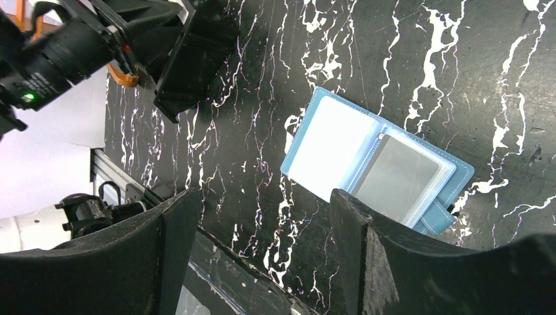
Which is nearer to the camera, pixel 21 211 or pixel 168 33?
pixel 168 33

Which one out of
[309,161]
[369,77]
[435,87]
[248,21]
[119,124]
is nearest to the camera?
[435,87]

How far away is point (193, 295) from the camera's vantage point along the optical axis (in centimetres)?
50.0

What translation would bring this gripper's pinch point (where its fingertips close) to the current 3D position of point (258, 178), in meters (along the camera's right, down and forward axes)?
(-0.019, 0.007, 0.228)

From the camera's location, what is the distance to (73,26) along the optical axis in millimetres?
302

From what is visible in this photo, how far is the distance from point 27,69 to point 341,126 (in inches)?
12.64

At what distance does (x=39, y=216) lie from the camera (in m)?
0.44

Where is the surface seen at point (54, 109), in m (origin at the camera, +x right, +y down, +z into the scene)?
(-0.532, -0.120, 0.666)

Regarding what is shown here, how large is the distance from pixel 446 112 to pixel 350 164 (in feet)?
0.30

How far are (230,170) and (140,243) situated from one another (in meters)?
0.33

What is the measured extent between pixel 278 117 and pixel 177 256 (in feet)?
0.83

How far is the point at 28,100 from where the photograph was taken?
0.30 metres

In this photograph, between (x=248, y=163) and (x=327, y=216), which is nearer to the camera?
(x=327, y=216)

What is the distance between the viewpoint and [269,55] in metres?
0.35

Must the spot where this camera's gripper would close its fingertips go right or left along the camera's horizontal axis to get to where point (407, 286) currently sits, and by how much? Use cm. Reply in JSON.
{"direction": "right", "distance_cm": 3.7}

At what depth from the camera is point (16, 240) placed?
15.99 inches

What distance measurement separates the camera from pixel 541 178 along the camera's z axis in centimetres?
19.9

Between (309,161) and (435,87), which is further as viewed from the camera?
(309,161)

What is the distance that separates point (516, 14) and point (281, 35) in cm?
21.8

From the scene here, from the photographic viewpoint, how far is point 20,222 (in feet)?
1.38

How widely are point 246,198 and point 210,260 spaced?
0.14 metres

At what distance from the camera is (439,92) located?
236mm

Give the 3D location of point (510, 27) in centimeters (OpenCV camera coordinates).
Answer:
(16.8, -9.6, 20.4)

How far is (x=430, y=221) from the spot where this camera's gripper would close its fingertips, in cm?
16.3

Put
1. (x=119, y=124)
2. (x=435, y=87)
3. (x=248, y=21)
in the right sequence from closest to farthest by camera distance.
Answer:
(x=435, y=87) < (x=248, y=21) < (x=119, y=124)

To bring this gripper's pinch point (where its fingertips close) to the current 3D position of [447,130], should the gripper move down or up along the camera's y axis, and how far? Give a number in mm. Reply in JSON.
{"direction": "up", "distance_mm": 42}

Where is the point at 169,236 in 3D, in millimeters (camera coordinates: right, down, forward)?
(-40, 28, 105)
